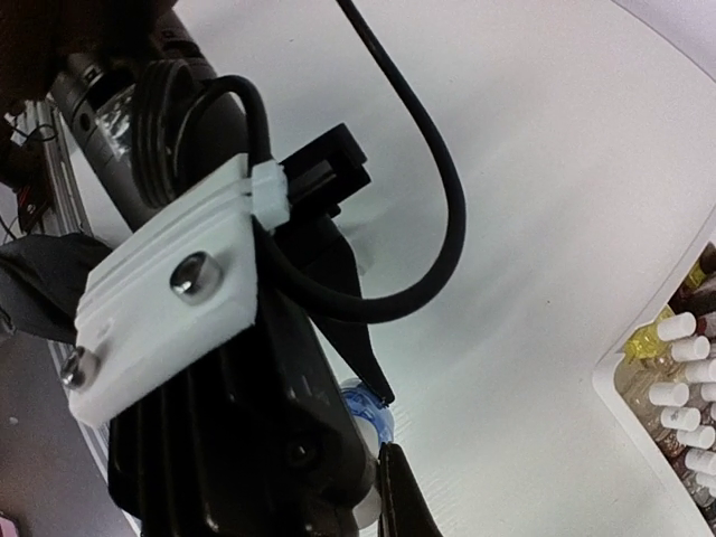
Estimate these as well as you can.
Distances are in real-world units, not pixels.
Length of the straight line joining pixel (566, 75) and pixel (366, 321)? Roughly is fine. 40 centimeters
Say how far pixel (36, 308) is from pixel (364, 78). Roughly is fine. 42 centimeters
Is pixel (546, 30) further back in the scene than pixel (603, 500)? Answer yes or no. yes
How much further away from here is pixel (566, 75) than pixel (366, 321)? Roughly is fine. 26 centimeters
